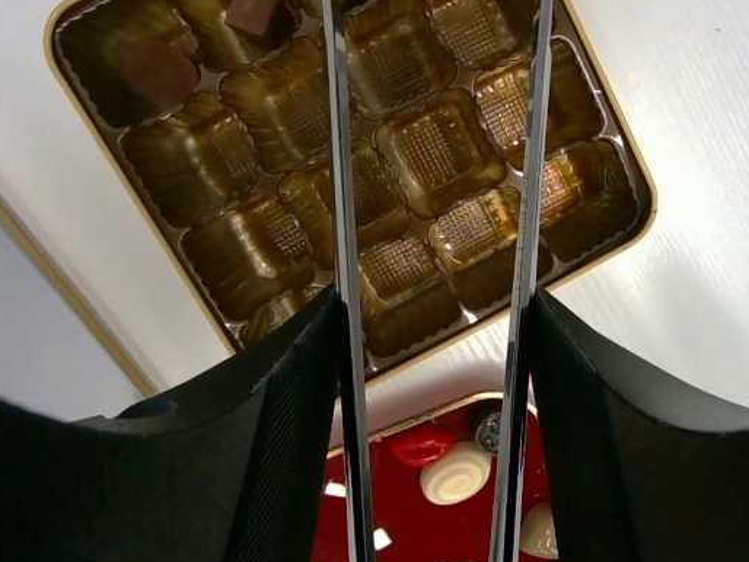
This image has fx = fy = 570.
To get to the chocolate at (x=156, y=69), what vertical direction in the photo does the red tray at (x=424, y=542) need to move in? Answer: up
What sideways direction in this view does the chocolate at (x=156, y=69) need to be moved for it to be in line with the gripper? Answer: right
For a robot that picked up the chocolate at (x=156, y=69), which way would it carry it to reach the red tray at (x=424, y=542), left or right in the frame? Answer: right
